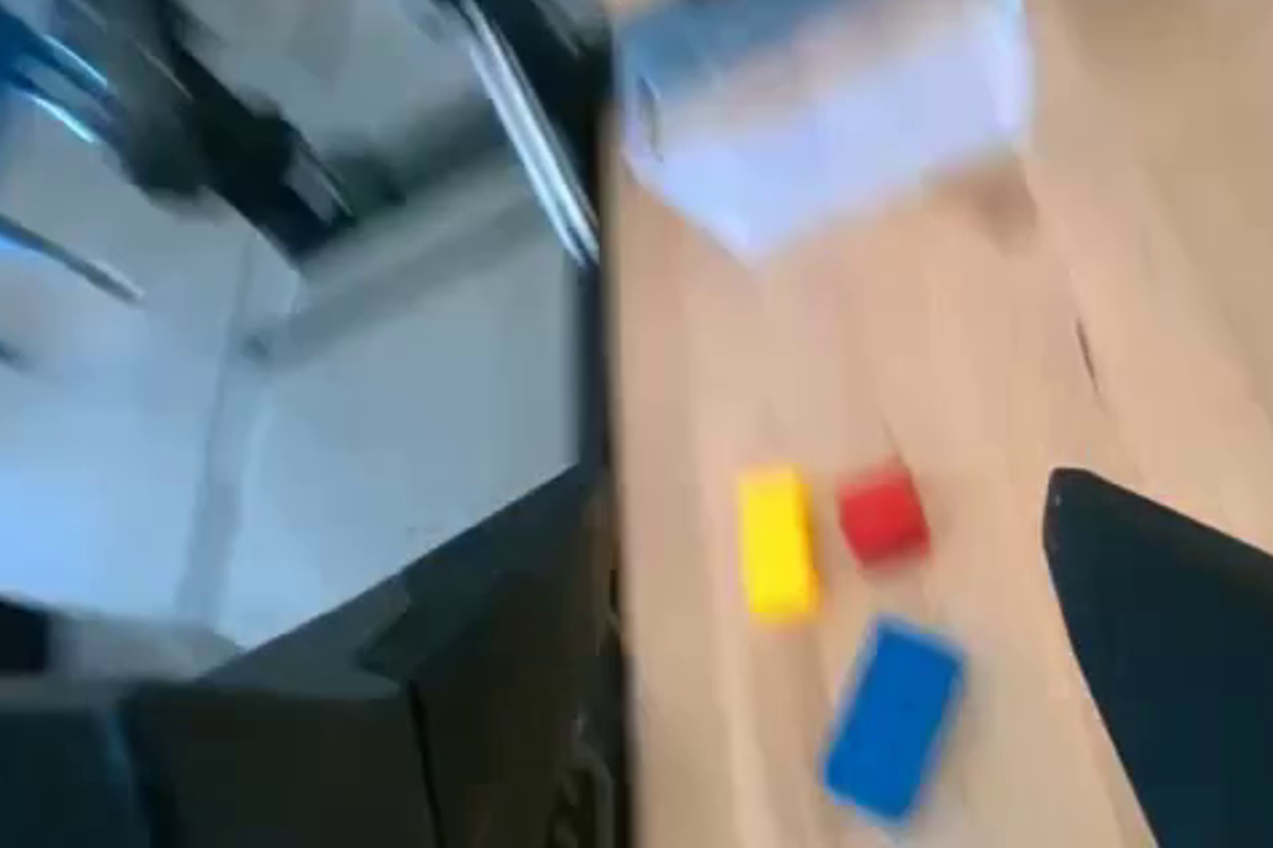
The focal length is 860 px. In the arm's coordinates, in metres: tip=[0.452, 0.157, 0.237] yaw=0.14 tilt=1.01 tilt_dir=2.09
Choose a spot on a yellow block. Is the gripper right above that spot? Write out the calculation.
Yellow block: pixel (782, 581)
Spot straight below the gripper: (1129, 736)
Error right in the image ≈ -0.115 m
Error up in the image ≈ 0.064 m
Image right, in the arm's axes = (cos(yaw), sin(yaw)) = (cos(0.14), sin(0.14)) = (0.990, 0.140)
Image up, in the arm's axes = (-sin(yaw), cos(yaw)) = (-0.140, 0.990)
Move = error right * image right + error up * image up = -0.115 * (0.990, 0.140) + 0.064 * (-0.140, 0.990) = (-0.123, 0.047) m
New position = tip + move = (0.452, 0.157) + (-0.123, 0.047) = (0.329, 0.204) m
Distance to move = sqrt((-0.123)^2 + 0.047^2) = 0.132 m
Lined up (within 0.02 m)? 0.132 >= 0.02, so no
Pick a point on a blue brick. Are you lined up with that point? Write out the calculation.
Blue brick: pixel (894, 718)
Spot straight below the gripper: (1129, 736)
Error right in the image ≈ -0.073 m
Error up in the image ≈ 0.009 m
Image right, in the arm's axes = (cos(yaw), sin(yaw)) = (cos(0.14), sin(0.14)) = (0.990, 0.140)
Image up, in the arm's axes = (-sin(yaw), cos(yaw)) = (-0.140, 0.990)
Move = error right * image right + error up * image up = -0.073 * (0.990, 0.140) + 0.009 * (-0.140, 0.990) = (-0.074, -0.001) m
New position = tip + move = (0.452, 0.157) + (-0.074, -0.001) = (0.378, 0.156) m
Distance to move = sqrt((-0.074)^2 + (-0.001)^2) = 0.074 m
Lined up (within 0.02 m)? 0.074 >= 0.02, so no
